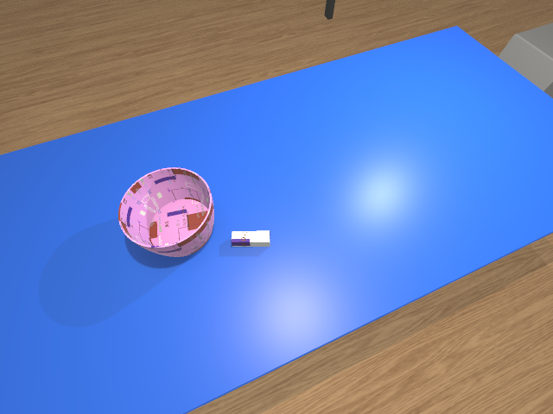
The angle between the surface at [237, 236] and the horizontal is 0 degrees.
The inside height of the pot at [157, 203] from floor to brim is 7.8 cm.
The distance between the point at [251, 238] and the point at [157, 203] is 18.5 cm.
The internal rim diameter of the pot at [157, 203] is 13.6 cm.
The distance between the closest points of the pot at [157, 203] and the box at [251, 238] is 3.3 cm.
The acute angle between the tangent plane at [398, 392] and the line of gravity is 90 degrees.
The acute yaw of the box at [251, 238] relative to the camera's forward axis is 90 degrees.
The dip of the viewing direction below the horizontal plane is 61 degrees.
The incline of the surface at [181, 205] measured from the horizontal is 0 degrees.
